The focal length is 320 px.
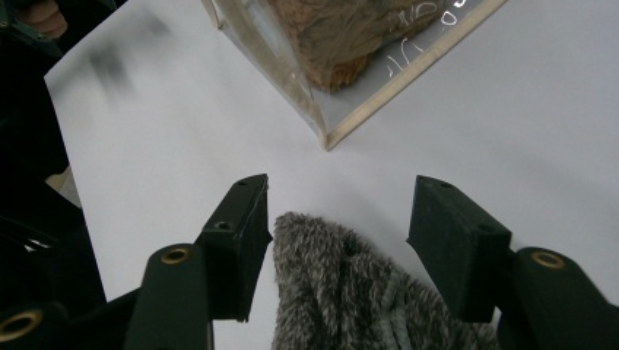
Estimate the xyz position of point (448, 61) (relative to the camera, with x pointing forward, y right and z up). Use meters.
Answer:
(0.218, 0.097, 0.078)

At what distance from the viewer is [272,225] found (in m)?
0.21

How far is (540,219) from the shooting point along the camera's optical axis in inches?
6.00

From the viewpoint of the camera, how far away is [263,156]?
0.810ft

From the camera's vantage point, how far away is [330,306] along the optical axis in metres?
0.14

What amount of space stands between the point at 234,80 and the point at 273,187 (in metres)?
0.14

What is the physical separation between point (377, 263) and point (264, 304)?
0.257 feet

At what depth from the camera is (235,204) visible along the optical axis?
0.08 m

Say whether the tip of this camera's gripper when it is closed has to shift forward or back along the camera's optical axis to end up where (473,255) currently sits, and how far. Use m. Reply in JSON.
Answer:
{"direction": "back", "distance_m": 0.043}

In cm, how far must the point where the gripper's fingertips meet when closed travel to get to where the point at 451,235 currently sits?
4.4

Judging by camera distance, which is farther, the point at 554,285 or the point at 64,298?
the point at 64,298

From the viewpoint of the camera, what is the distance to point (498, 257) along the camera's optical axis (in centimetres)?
7.0

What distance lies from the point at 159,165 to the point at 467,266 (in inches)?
11.18

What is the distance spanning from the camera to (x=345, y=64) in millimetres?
228

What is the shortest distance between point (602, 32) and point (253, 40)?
0.20 m

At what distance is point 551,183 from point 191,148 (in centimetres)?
26.3

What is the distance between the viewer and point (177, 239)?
0.793 feet

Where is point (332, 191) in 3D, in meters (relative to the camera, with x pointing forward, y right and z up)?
(0.207, 0.015, -0.011)

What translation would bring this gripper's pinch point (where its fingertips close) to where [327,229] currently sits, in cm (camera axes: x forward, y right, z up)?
(4.4, 0.0, -2.0)

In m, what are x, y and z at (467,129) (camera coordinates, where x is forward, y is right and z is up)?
(0.189, 0.095, 0.028)

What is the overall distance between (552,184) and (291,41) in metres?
0.16

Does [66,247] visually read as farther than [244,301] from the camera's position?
Yes

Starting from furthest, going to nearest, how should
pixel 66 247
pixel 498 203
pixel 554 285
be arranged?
1. pixel 66 247
2. pixel 498 203
3. pixel 554 285

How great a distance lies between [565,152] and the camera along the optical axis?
0.532ft

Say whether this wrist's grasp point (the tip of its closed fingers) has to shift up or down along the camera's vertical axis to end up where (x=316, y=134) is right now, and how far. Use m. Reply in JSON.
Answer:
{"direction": "up", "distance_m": 0.036}

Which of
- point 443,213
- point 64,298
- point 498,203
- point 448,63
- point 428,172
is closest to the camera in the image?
point 443,213

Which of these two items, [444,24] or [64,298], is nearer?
[444,24]
